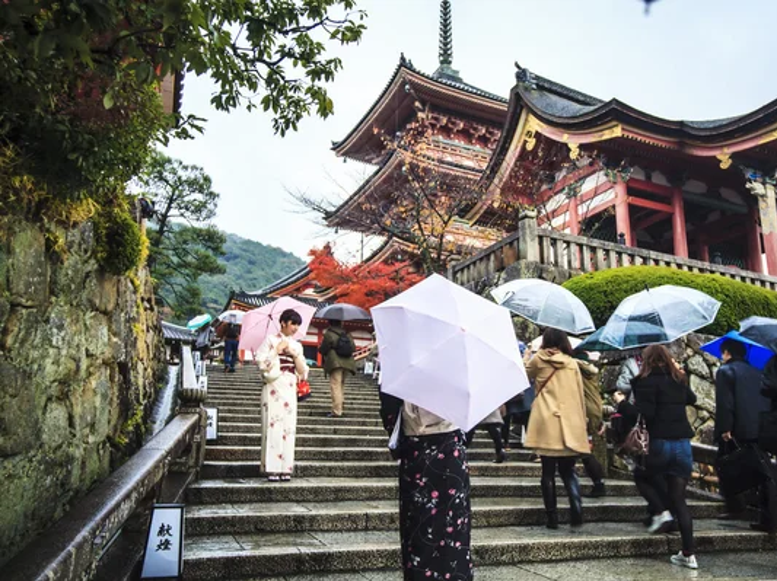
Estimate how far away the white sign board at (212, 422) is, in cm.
661.7
